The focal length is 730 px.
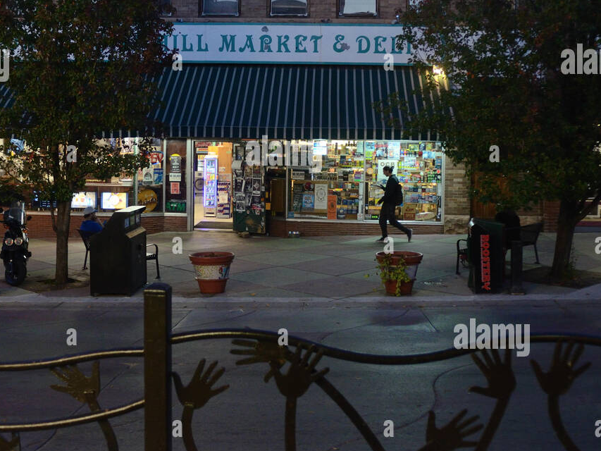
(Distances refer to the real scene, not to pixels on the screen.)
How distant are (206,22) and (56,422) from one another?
16.8m

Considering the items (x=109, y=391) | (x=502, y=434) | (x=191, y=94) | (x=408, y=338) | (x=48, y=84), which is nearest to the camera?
(x=502, y=434)

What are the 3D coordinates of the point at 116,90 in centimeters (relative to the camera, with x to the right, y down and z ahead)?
(-315, -231, 1236)

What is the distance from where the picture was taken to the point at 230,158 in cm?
2003

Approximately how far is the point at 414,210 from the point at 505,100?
7589 mm

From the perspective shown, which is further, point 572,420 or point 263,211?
point 263,211

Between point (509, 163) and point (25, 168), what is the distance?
8199 mm

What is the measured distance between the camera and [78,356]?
3012mm

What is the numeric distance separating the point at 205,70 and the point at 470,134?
8.62 metres

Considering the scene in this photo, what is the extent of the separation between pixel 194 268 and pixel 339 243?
19.5 feet

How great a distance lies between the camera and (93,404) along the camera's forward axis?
305 cm

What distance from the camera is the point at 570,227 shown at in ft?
43.9

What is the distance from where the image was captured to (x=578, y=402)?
21.9ft

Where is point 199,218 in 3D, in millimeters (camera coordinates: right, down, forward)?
(-2850, -211, 20473)

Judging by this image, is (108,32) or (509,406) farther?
(108,32)

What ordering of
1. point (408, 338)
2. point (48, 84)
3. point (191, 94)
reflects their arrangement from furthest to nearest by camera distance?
point (191, 94)
point (48, 84)
point (408, 338)

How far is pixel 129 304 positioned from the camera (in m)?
11.8

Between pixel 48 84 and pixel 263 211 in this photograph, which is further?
pixel 263 211

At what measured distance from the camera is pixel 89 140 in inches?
497

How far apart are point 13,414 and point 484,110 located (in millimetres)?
8557

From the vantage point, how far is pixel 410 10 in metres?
13.3

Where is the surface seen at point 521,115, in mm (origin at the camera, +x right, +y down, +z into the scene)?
(3552, -1774, 11750)

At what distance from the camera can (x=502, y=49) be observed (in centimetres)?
1188
